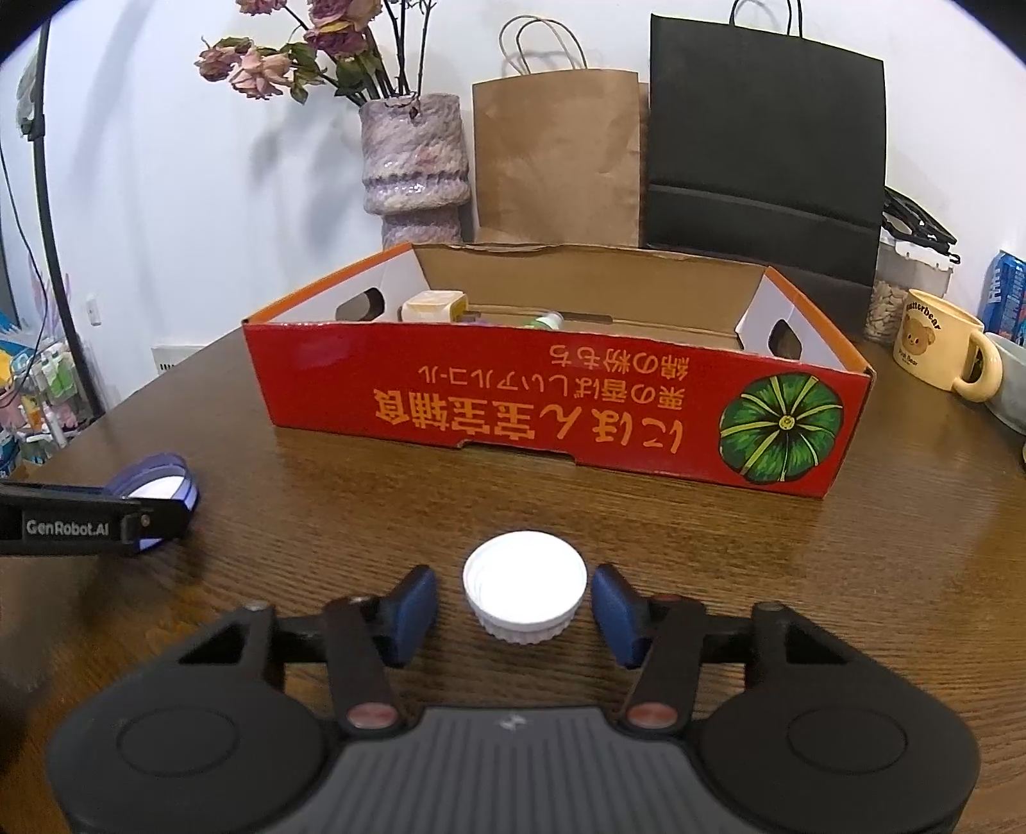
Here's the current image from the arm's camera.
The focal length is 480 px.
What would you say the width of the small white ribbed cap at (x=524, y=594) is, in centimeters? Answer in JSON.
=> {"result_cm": 4.1}
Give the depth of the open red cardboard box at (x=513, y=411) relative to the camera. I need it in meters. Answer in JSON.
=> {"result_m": 0.222}
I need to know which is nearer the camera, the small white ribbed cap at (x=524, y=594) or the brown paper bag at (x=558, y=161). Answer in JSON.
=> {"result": "small white ribbed cap"}
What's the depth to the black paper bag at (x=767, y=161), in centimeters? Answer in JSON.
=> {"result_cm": 34.7}
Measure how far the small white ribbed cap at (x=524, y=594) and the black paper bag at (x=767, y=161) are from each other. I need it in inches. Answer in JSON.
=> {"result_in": 18.1}
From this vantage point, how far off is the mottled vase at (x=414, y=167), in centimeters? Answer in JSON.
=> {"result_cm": 45.3}
